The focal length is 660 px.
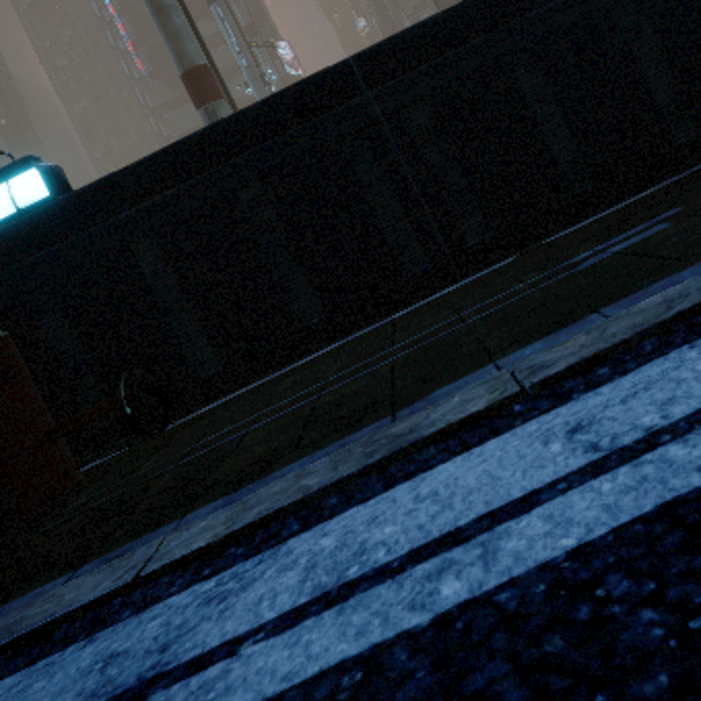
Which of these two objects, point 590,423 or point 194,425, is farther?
point 194,425

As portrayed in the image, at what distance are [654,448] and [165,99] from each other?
6183cm

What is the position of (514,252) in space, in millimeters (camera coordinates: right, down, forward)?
(1296, -782, 5029)

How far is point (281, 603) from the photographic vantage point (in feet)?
4.86

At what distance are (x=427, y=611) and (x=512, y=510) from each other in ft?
0.90

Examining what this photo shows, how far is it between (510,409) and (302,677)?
0.97 metres

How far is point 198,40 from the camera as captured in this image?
18428mm

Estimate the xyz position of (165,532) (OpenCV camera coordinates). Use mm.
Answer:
(-624, 606, 2470)

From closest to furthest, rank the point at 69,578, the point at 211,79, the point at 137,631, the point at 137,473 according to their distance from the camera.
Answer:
the point at 137,631 → the point at 69,578 → the point at 137,473 → the point at 211,79

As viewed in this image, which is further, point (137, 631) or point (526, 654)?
point (137, 631)

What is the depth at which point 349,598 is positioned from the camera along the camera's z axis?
135cm

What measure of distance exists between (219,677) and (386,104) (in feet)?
14.4

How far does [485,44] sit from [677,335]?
3751mm

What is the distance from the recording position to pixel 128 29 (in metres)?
55.6

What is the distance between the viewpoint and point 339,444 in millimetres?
2418

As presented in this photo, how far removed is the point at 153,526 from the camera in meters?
2.64

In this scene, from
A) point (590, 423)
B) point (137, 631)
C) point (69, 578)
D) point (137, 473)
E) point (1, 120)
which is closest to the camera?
point (590, 423)

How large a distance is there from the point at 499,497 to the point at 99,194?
4.81 m

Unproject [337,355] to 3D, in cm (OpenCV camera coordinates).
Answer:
(-7, 1, 458)

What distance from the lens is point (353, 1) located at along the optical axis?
7400 cm

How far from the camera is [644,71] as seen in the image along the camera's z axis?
4.70m

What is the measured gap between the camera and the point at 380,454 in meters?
1.99

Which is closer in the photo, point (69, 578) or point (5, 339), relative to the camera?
point (69, 578)
